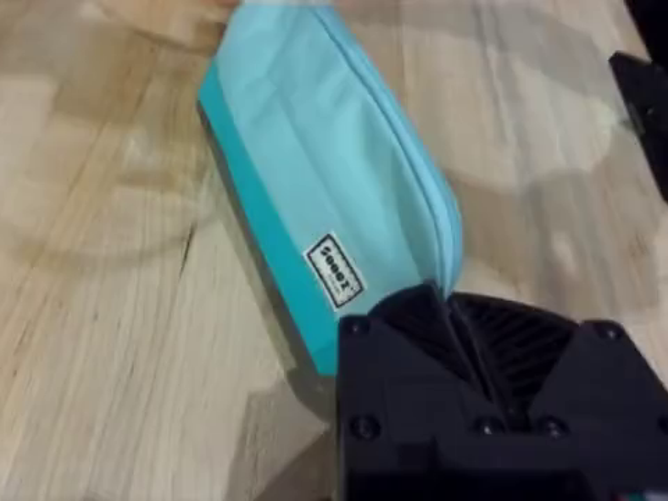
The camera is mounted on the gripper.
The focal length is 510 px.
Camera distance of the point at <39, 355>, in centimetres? 22.5 centimetres from the camera.
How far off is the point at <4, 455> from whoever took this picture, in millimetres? Estimated at 203 millimetres.
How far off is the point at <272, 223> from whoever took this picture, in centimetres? It's 23.3 centimetres away.
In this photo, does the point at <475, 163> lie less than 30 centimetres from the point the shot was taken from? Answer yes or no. no
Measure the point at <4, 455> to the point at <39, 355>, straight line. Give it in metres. 0.042 metres or so.
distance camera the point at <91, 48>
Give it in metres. Approximately 0.325 metres.
